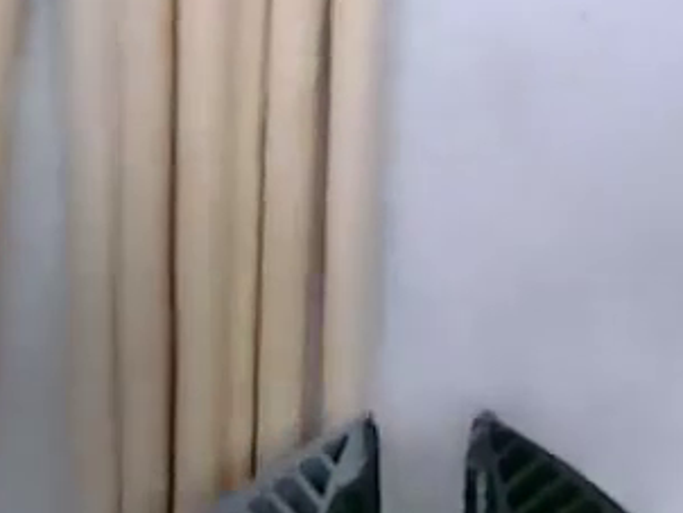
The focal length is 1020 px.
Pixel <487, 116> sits 12 cm from the camera.
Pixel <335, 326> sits 13 cm from the camera.
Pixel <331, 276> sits 13 cm from the camera.
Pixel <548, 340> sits 13 cm from the camera.
